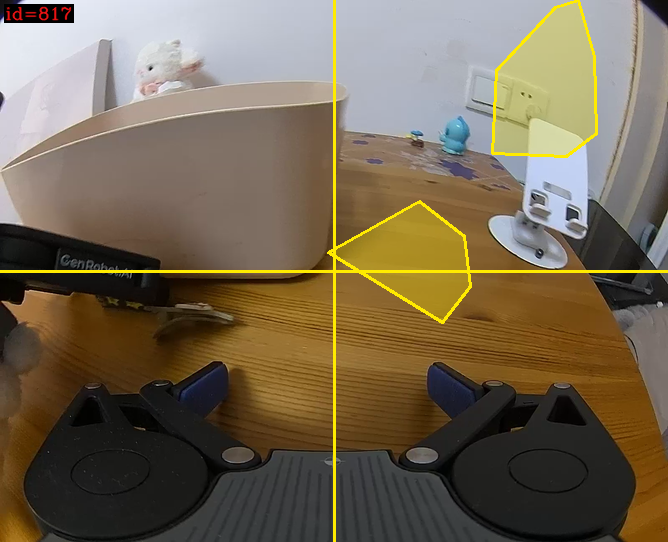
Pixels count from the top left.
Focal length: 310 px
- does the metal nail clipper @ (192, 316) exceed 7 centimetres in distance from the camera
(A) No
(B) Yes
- B
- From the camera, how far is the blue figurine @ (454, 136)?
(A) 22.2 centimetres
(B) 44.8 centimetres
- B
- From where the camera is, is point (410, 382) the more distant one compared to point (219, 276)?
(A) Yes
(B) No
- B
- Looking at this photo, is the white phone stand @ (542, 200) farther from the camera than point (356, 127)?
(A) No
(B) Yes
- A
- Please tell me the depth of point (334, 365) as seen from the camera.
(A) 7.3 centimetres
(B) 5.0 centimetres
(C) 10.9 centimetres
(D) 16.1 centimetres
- D
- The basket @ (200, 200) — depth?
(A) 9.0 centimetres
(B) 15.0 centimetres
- B
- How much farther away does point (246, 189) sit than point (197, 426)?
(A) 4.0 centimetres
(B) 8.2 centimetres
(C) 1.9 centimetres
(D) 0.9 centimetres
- B
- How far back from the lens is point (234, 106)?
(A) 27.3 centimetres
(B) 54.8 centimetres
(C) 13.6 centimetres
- A
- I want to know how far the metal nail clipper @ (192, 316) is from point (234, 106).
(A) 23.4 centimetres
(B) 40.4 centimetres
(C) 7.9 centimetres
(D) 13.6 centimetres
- A
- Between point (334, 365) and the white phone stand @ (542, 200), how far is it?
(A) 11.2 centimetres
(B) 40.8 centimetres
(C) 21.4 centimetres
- C
